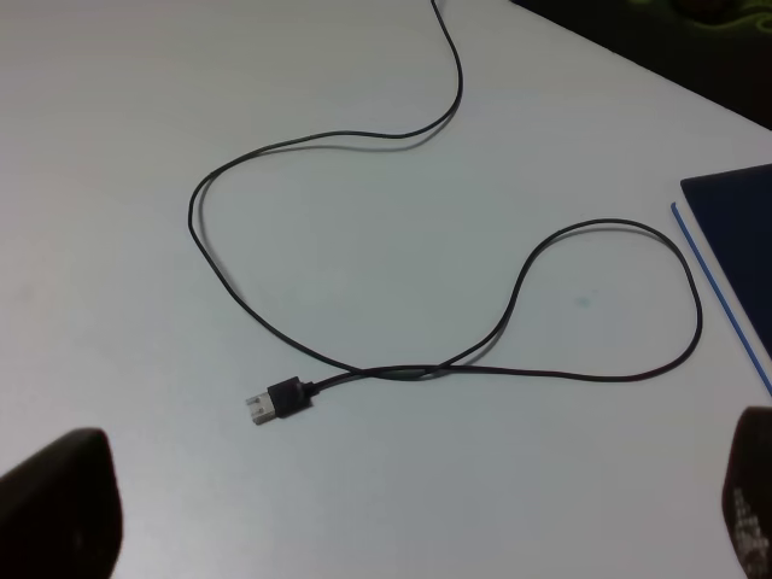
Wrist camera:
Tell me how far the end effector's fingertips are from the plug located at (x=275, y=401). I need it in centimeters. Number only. 24.1
